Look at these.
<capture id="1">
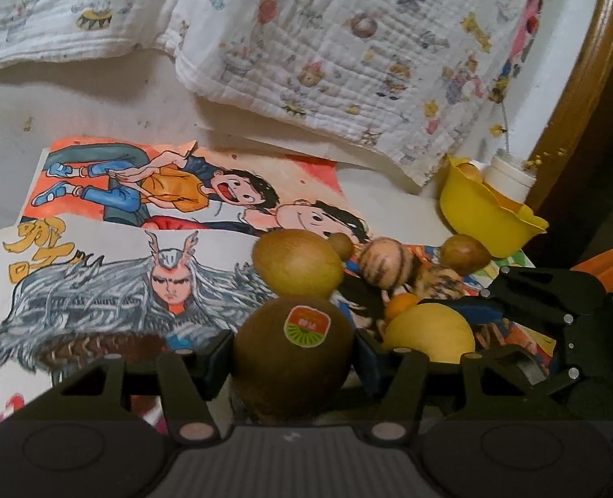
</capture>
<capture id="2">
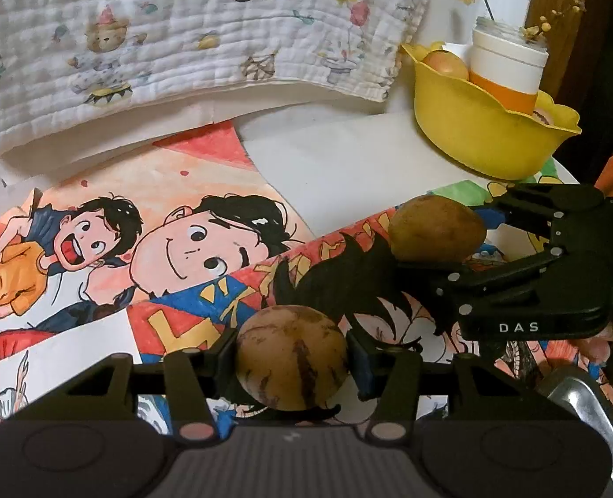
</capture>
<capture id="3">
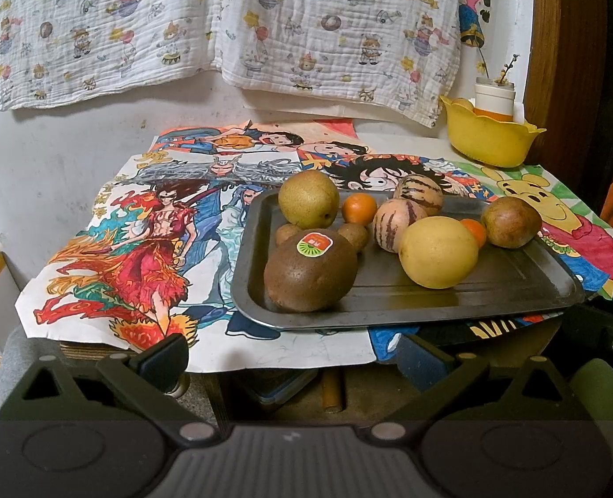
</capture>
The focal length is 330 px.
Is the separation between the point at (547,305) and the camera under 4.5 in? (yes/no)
no
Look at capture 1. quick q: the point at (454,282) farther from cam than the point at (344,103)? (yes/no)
no
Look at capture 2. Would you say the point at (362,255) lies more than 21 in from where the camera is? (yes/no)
no
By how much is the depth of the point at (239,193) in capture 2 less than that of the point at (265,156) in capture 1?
6.0 in
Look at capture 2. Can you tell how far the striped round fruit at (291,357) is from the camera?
4.6 in
